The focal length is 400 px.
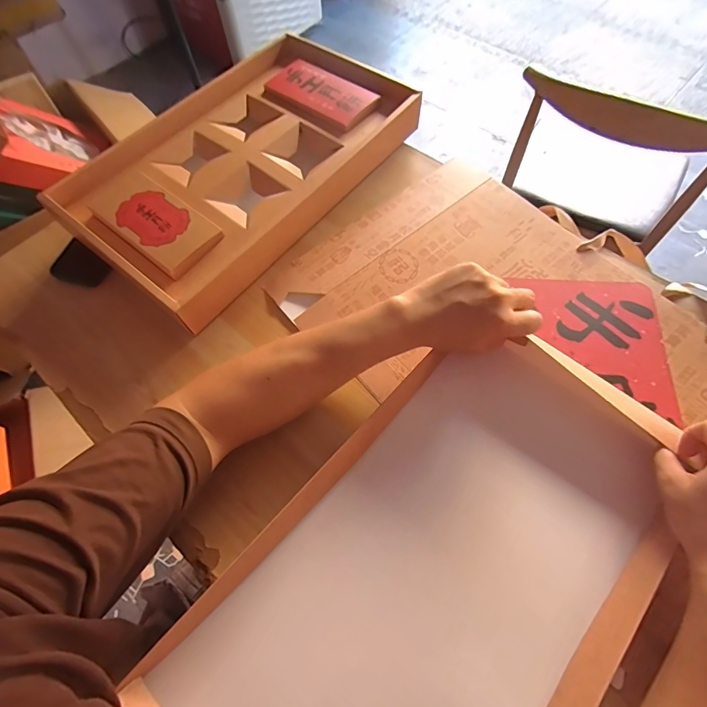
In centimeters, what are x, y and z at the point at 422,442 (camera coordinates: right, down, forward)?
(7.7, 9.8, 43.7)

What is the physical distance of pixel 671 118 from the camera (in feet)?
2.370

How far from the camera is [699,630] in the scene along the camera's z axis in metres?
0.285

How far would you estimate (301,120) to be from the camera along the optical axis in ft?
1.966

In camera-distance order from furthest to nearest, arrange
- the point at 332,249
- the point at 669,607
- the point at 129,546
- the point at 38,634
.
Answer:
the point at 332,249 > the point at 669,607 > the point at 129,546 > the point at 38,634

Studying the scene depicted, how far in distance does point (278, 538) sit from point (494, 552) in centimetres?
21.6

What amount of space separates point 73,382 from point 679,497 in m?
0.632

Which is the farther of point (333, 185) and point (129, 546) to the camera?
point (333, 185)

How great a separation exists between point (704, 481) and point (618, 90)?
2.439 metres

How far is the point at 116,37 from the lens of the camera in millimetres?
2114

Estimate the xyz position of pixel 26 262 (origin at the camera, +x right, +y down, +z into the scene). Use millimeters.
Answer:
(-462, -129, 559)

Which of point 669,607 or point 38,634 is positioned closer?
point 38,634

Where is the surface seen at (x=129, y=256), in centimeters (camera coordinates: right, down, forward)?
(-27.5, -11.9, 48.6)

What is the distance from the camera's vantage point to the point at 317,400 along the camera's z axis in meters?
0.419

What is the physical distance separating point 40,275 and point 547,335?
0.681 m

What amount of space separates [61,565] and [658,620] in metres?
0.451

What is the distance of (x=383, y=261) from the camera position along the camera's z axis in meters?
0.519

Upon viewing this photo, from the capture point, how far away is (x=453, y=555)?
0.403 m

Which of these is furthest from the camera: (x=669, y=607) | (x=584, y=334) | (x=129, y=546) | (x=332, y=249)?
(x=332, y=249)

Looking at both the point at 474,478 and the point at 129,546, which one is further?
the point at 474,478

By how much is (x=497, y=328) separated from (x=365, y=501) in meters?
0.220

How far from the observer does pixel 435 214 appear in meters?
0.547

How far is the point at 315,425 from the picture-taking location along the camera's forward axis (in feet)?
1.411
